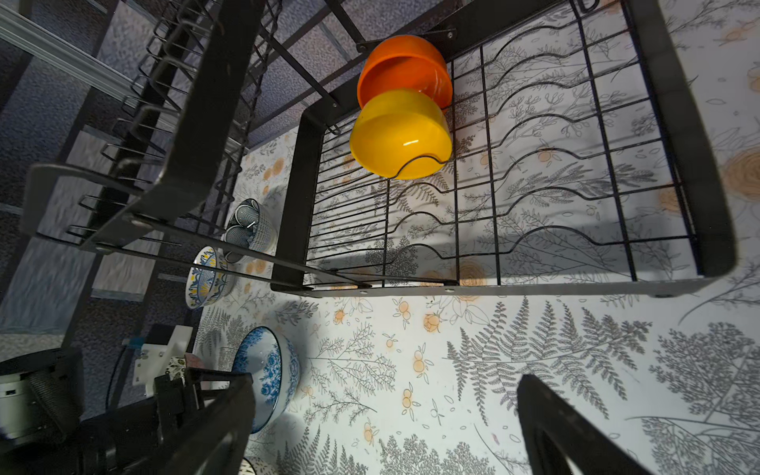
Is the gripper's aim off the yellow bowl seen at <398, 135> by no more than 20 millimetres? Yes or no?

no

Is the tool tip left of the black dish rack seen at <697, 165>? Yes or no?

yes

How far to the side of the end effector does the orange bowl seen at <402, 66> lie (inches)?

0.8 to the right

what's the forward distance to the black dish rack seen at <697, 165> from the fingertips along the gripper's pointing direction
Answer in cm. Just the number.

10.8

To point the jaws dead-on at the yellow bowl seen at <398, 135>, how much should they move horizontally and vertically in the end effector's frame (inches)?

0.6 to the right, 2.0 up

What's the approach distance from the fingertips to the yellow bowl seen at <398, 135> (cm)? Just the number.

26.4

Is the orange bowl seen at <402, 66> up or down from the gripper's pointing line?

up

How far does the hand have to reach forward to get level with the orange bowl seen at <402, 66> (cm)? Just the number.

31.1

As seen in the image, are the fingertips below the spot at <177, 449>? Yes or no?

no

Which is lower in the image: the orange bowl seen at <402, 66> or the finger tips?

the finger tips

